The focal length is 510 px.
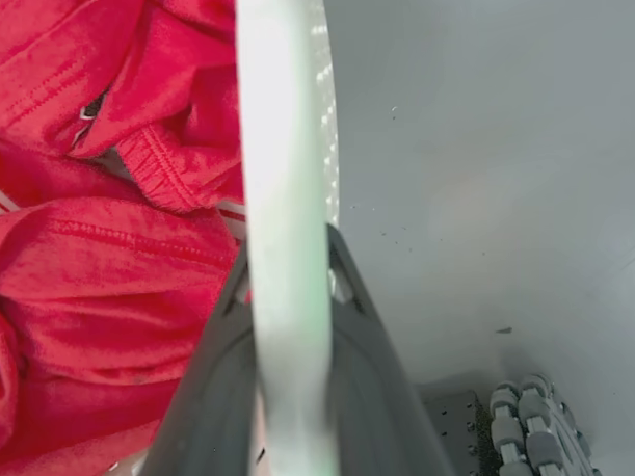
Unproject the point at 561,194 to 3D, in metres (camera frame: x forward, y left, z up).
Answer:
(0.377, -0.174, 0.032)

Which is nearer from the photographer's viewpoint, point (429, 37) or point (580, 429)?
point (429, 37)

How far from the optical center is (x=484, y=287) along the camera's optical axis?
42.0 cm

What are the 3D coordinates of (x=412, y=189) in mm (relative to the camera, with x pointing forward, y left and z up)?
(397, -71, 38)

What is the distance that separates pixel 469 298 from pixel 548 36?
204mm

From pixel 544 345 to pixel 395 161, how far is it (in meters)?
0.195

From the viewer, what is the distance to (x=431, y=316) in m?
0.440

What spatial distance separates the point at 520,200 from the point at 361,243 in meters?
0.124

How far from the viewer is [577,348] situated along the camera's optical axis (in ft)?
1.404

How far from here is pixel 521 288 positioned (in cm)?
41.4

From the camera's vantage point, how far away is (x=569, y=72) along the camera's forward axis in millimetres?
344

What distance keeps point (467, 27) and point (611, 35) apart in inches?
3.55

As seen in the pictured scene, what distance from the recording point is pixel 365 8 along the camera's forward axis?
13.65 inches

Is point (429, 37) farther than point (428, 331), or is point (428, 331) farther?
point (428, 331)

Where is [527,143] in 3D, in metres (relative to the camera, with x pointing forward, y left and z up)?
(0.367, -0.147, 0.067)

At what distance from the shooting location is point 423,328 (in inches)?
17.60

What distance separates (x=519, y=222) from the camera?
0.392 meters

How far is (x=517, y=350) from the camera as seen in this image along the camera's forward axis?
43.9 cm

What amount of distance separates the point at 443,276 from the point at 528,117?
0.453ft

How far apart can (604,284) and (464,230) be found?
111 mm
